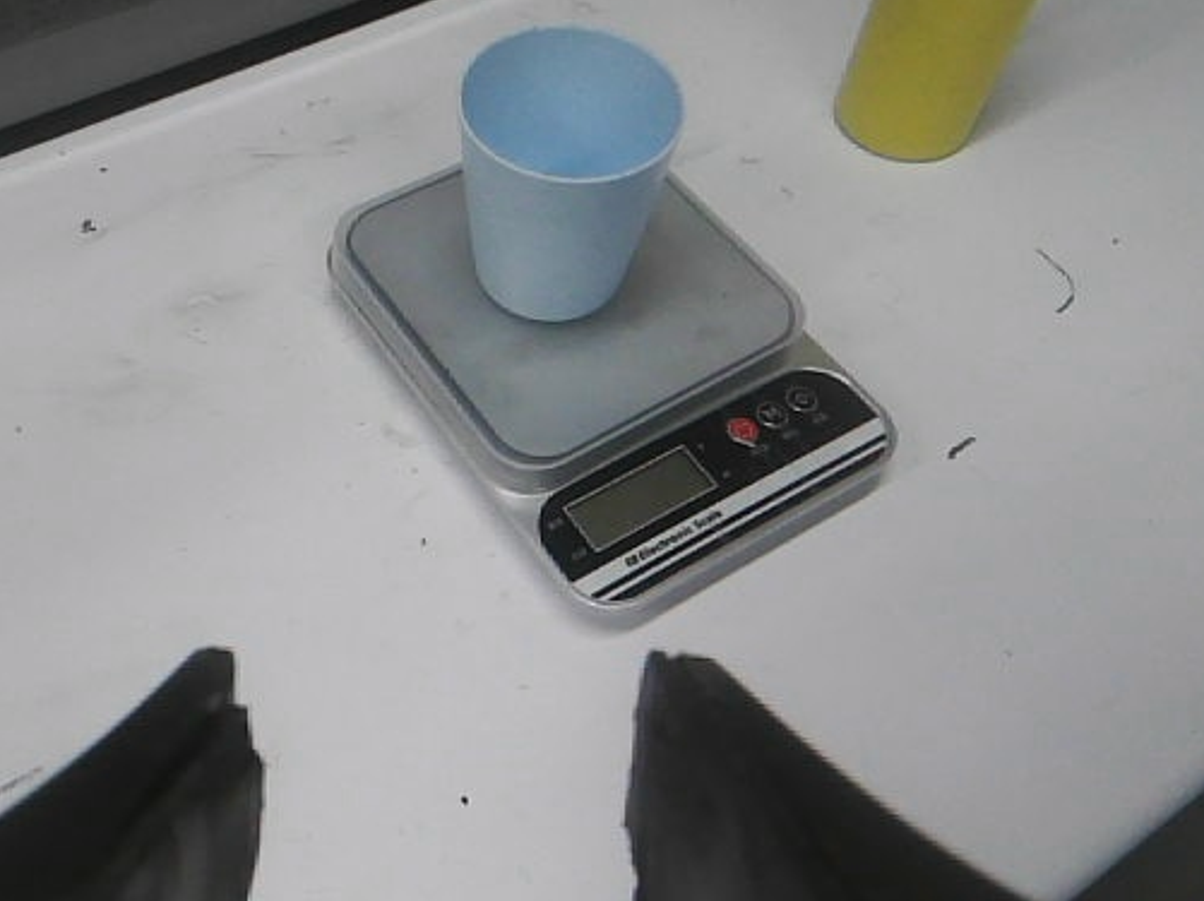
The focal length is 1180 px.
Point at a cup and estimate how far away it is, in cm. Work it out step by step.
Pixel: (570, 109)
Edge pixels: (571, 27), (571, 318)
Size in the image = 318 - 27 = 291 px
Physical size ≈ 10.0 cm
Depth = focal length * physical size / size in the image = 1180 * 10.0 / 291 = 40.5 cm
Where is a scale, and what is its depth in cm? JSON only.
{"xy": [657, 436], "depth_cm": 43.2}
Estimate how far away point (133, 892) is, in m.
0.083
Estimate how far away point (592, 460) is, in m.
0.421
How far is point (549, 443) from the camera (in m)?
0.415
